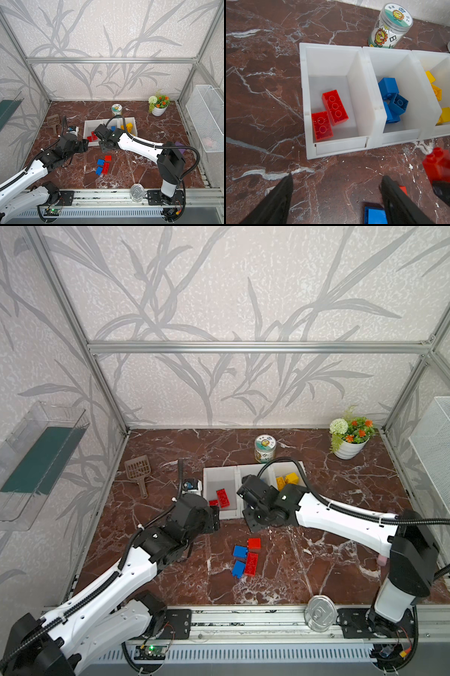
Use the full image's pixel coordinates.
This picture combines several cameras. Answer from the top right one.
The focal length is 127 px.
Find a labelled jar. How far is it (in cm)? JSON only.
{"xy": [389, 25], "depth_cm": 30.0}
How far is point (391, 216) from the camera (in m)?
0.080
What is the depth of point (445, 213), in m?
0.253
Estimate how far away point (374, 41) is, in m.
0.354
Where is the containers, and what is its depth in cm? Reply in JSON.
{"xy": [332, 48], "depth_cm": 23.2}
